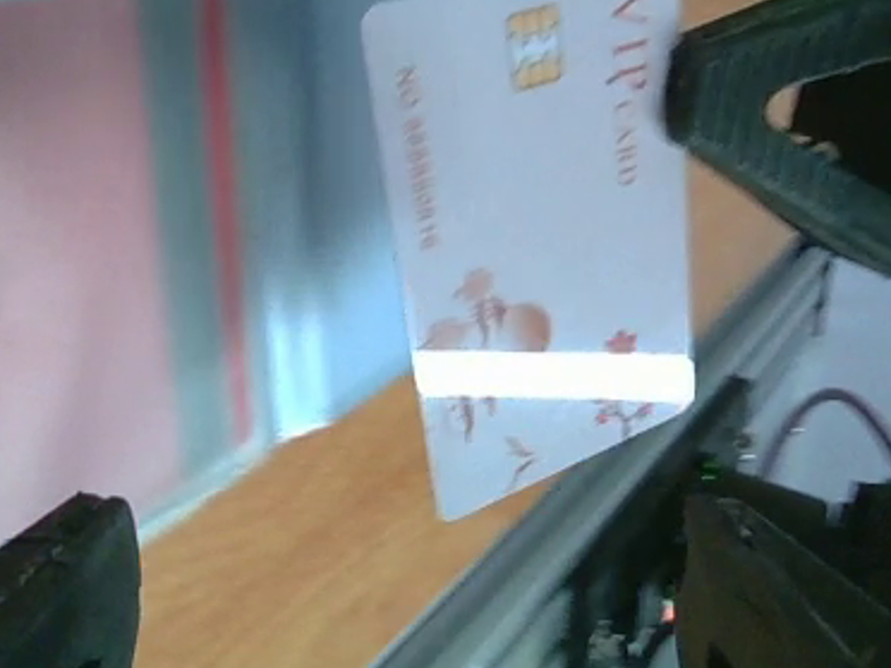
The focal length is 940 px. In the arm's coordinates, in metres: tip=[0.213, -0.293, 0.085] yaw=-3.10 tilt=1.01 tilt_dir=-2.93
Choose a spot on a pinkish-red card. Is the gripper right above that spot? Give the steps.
Pinkish-red card: pixel (37, 247)
Going straight down, the gripper lands at: (11, 379)
Error right in the picture ≈ 0.006 m
Error up in the picture ≈ 0.018 m
Picture right, in the arm's axes = (cos(yaw), sin(yaw)) = (cos(-3.10), sin(-3.10)) = (-0.999, -0.042)
Picture up, in the arm's axes = (-sin(yaw), cos(yaw)) = (0.042, -0.999)
Move = error right * picture right + error up * picture up = 0.006 * (-0.999, -0.042) + 0.018 * (0.042, -0.999) = (-0.005, -0.018) m
New position = tip + move = (0.213, -0.293) + (-0.005, -0.018) = (0.208, -0.311) m
Length of the move = sqrt((-0.005)^2 + (-0.018)^2) = 0.019 m
Lined up (within 0.02 m)? 0.019 < 0.02, so yes
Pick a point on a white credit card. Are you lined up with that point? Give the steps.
White credit card: pixel (547, 223)
Going straight down, the gripper lands at: (11, 379)
Error right in the picture ≈ 0.060 m
Error up in the picture ≈ 0.017 m
Picture right, in the arm's axes = (cos(yaw), sin(yaw)) = (cos(-3.10), sin(-3.10)) = (-0.999, -0.042)
Picture up, in the arm's axes = (-sin(yaw), cos(yaw)) = (0.042, -0.999)
Move = error right * picture right + error up * picture up = 0.060 * (-0.999, -0.042) + 0.017 * (0.042, -0.999) = (-0.059, -0.020) m
New position = tip + move = (0.213, -0.293) + (-0.059, -0.020) = (0.154, -0.313) m
Length of the move = sqrt((-0.059)^2 + (-0.020)^2) = 0.062 m
Lined up (within 0.02 m)? 0.062 >= 0.02, so no
